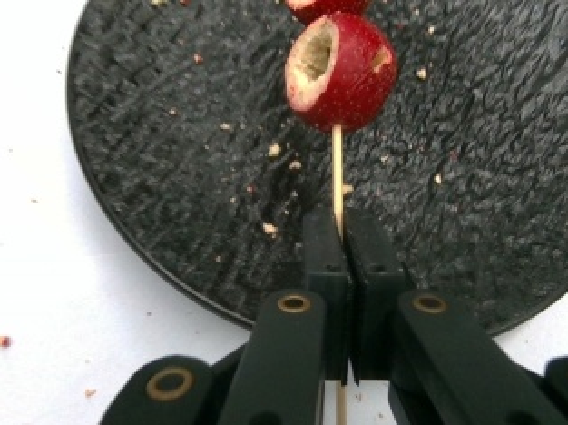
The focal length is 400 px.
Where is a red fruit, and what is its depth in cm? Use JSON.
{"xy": [342, 62], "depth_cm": 9.3}
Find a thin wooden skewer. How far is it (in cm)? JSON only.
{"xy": [336, 144], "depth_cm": 10.7}
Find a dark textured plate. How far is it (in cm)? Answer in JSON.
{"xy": [489, 158], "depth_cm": 15.2}
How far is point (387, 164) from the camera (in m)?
0.15
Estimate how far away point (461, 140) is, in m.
0.15
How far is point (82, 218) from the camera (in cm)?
13.9
